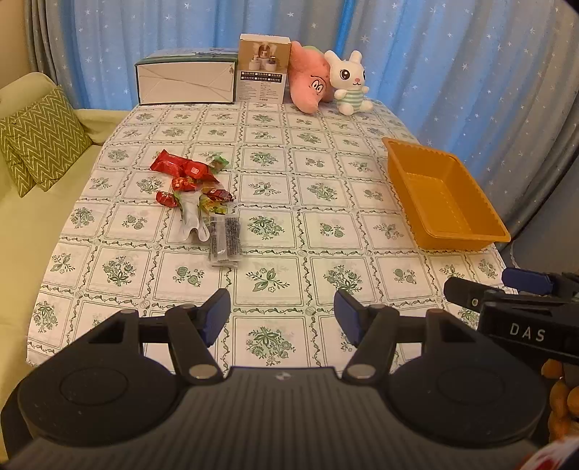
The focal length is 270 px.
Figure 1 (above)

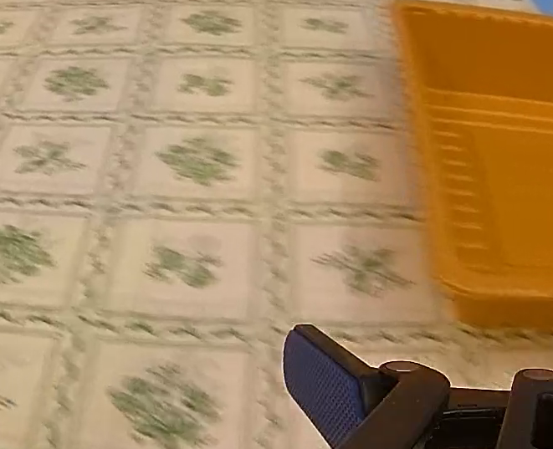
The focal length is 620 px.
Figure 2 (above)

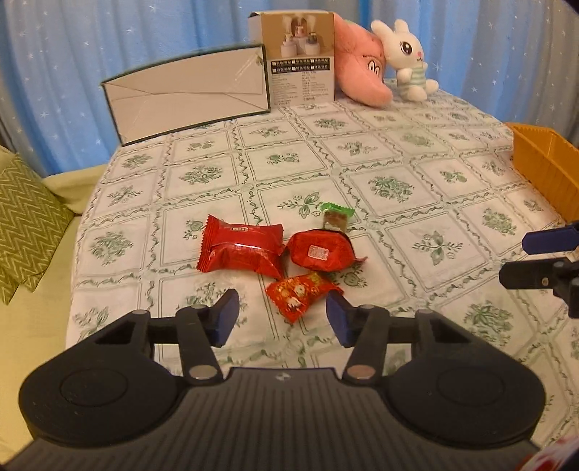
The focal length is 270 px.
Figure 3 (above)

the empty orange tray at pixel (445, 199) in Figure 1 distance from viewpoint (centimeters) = 52.4
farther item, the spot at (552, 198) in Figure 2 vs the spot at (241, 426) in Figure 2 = spot at (552, 198) in Figure 2
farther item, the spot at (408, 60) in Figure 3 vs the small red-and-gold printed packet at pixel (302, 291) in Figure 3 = spot at (408, 60) in Figure 3
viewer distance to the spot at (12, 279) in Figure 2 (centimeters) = 33.3
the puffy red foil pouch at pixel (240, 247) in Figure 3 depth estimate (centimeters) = 19.8
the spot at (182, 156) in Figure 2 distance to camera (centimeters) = 41.3
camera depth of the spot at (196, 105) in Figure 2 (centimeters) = 45.3
